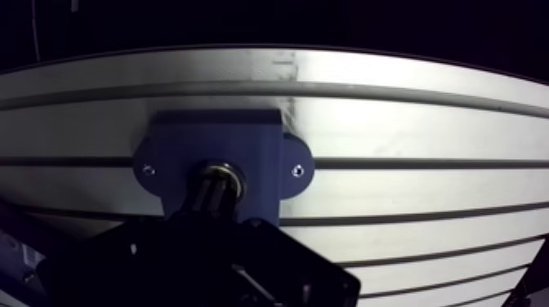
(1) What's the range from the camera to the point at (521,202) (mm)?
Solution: I'd estimate 233 millimeters.
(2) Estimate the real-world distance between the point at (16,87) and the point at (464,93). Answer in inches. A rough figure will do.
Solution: Close to 13 inches.
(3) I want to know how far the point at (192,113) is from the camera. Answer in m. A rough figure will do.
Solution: I'd say 0.18 meters.
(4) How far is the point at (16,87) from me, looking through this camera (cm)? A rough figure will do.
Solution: The camera is 17 centimeters from the point at (16,87).
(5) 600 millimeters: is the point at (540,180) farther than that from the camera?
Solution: No.
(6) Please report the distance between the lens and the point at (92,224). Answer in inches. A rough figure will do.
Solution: I'd estimate 9 inches.
